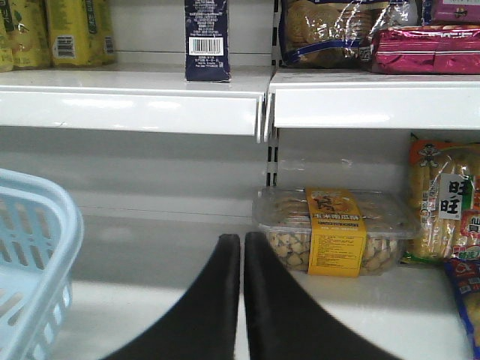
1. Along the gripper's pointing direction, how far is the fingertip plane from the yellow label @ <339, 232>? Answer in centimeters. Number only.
34.3
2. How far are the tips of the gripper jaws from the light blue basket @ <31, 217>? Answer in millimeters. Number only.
310
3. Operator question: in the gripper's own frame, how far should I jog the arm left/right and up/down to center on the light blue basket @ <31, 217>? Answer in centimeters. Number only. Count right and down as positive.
(-19.7, 10.2)
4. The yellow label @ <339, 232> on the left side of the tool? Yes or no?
No.
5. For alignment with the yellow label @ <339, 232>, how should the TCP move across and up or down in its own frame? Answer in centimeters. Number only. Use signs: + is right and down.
(13.9, 19.7)
